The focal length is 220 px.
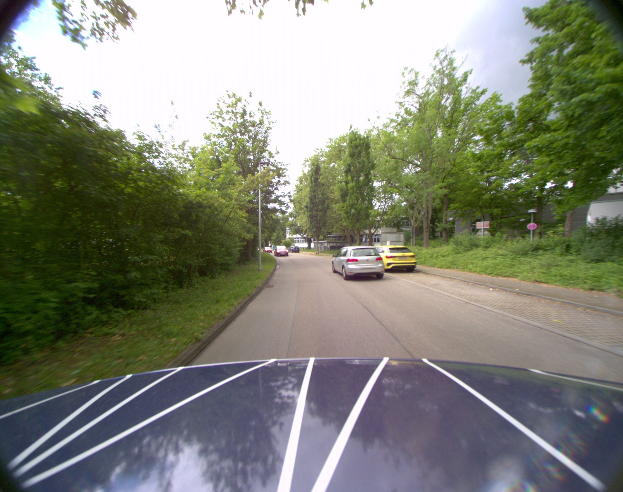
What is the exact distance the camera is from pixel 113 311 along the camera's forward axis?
447cm

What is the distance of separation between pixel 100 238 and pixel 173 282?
245 centimetres

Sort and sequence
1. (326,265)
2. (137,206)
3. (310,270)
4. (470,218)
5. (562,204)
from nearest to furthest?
(137,206), (562,204), (310,270), (326,265), (470,218)

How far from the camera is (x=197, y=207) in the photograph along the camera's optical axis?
684 centimetres

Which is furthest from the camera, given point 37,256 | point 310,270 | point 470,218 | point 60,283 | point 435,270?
point 470,218

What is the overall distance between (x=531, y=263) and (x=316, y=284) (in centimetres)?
819

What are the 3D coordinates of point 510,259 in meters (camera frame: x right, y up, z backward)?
(8.39, -0.45, -9.28)

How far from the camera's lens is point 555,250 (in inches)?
339

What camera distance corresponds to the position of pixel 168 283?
682 centimetres

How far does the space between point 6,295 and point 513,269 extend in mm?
13573

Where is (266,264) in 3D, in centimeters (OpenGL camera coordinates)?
(-369, -127, -1731)

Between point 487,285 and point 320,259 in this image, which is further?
point 320,259

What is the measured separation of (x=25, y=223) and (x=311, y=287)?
7162 millimetres

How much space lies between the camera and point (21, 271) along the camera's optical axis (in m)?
3.28

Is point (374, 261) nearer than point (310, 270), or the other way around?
point (374, 261)

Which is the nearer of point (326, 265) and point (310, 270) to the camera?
point (310, 270)

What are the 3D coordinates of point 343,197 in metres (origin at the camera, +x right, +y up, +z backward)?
(2.58, 4.26, -18.28)

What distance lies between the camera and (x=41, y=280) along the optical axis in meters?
3.21

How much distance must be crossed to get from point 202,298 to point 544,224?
31.4m

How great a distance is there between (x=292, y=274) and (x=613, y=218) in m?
14.5

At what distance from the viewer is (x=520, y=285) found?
7.48 m

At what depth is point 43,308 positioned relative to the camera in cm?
291

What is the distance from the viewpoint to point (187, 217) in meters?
7.11
